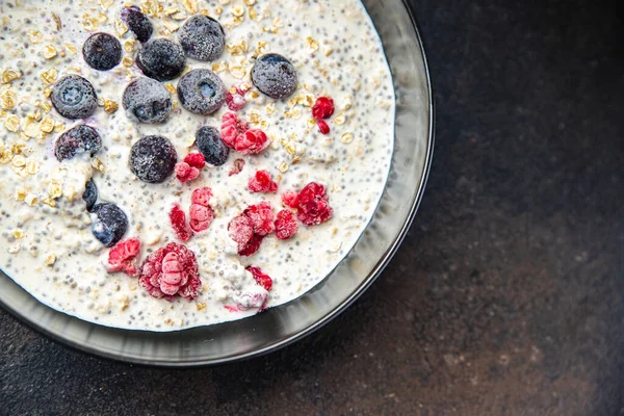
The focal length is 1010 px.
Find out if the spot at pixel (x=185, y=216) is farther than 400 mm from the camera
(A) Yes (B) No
(B)

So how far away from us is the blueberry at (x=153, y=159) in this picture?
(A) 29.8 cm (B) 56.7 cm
(A)

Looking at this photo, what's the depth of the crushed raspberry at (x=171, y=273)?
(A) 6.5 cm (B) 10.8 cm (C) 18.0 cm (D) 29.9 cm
(D)

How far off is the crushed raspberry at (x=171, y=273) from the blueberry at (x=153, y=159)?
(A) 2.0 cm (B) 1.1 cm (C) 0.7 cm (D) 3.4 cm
(D)

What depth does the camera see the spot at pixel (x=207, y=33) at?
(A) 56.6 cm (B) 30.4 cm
(B)

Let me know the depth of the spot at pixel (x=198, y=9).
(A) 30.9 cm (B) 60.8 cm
(A)

